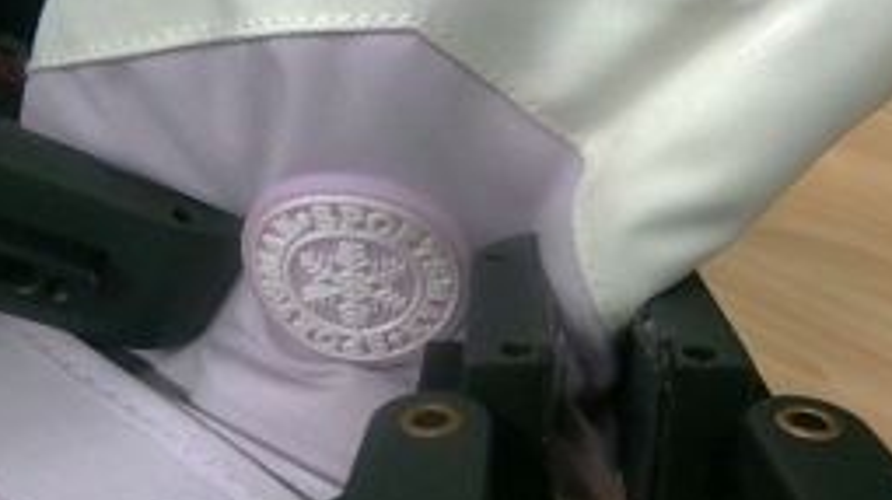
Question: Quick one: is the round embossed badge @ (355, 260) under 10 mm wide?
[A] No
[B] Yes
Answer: A

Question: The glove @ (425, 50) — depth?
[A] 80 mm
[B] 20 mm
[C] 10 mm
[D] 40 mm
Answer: A

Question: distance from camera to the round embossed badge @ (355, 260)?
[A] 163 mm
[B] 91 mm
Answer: B

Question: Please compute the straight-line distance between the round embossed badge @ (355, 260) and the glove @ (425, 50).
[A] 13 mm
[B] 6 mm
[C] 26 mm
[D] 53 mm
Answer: C

